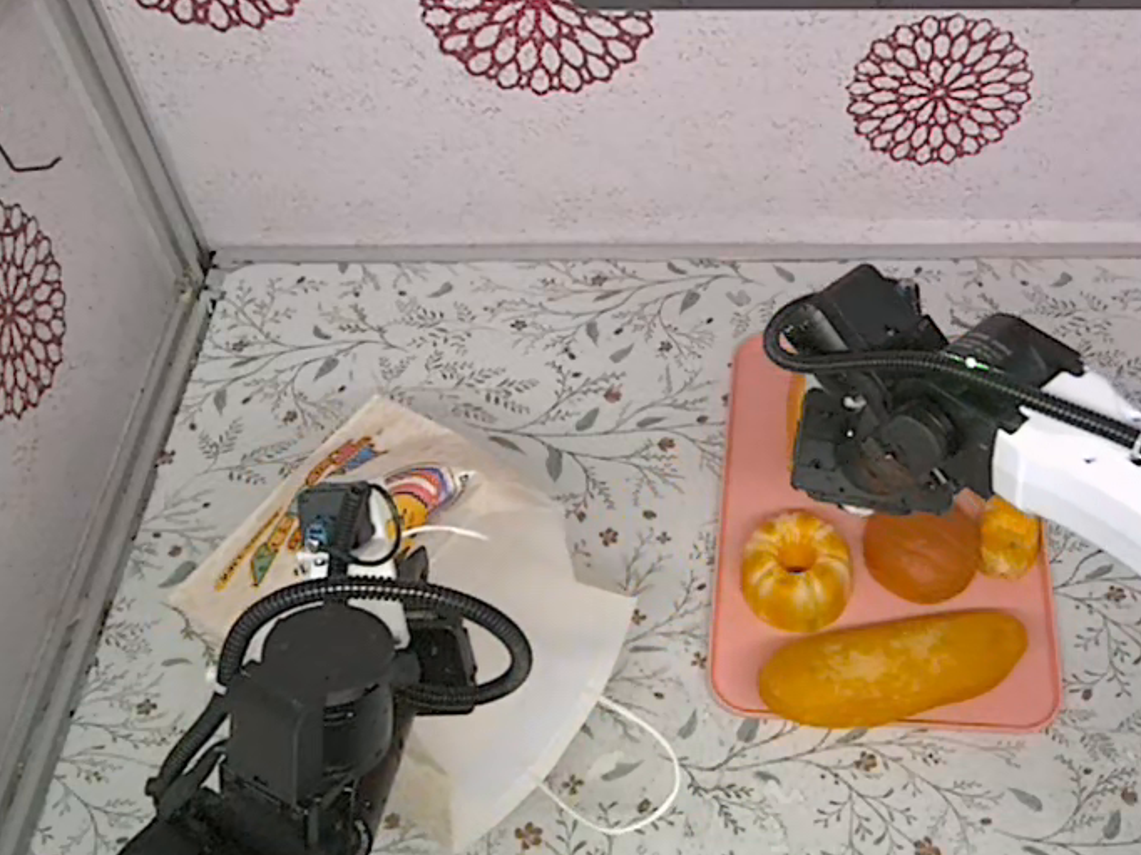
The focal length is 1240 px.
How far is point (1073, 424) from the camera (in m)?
0.575
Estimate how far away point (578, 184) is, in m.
1.223
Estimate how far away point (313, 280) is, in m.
1.227
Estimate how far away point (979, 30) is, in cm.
110.0
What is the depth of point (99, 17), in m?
1.054
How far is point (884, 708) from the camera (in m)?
0.892
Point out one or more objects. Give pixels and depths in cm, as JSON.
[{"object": "long yellow fake baguette", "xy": [862, 676], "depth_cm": 89.6}]
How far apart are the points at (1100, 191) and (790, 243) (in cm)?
31.4
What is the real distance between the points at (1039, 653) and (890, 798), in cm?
16.5
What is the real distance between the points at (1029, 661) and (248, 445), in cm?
69.1
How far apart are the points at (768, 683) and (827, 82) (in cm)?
55.1
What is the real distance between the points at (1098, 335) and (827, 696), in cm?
48.4
